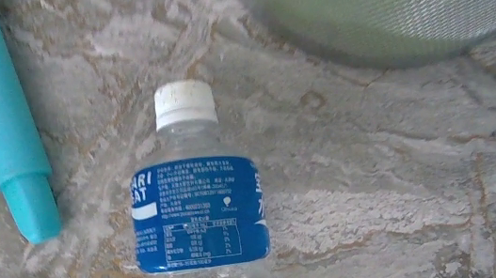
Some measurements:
Q1. How wide must the gripper open to fit around the blue label (cm)?
A1. Roughly 6.0 cm.

Q2. Which of the white cap and the blue label is the camera farther from?
A2. The white cap.

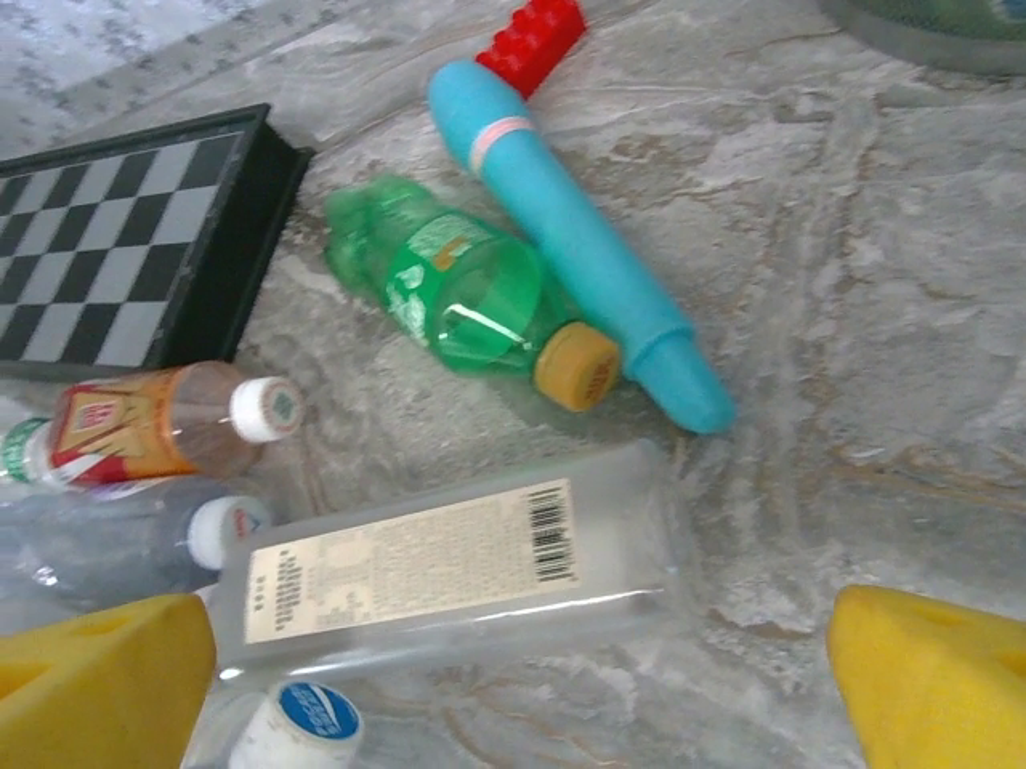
Q3. How wide must the gripper open to fit around the bottle near (x=468, y=289) (cm)?
A3. Roughly 5.5 cm.

Q4. Which of the white label near (x=497, y=548) and the bottle near (x=468, y=289) is the camera farther from?
A4. The bottle.

